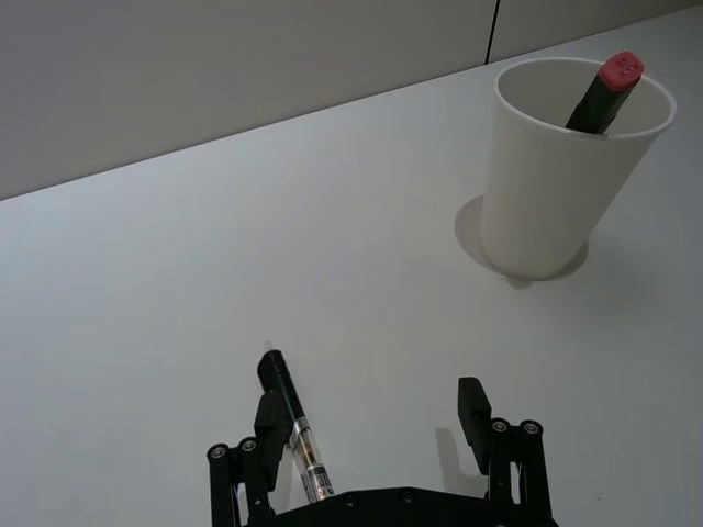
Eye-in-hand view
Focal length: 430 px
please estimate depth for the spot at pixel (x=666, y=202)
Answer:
The depth is 34 cm.
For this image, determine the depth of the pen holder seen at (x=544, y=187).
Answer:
I'd say 22 cm.
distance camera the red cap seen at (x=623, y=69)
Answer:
16 cm from the camera.
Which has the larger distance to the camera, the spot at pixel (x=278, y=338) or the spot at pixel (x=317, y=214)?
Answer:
the spot at pixel (x=317, y=214)
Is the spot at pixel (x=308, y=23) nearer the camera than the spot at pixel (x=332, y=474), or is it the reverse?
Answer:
The spot at pixel (x=332, y=474) is nearer.
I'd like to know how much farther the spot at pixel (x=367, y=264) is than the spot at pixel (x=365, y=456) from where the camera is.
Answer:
The spot at pixel (x=367, y=264) sits 9 cm further back.
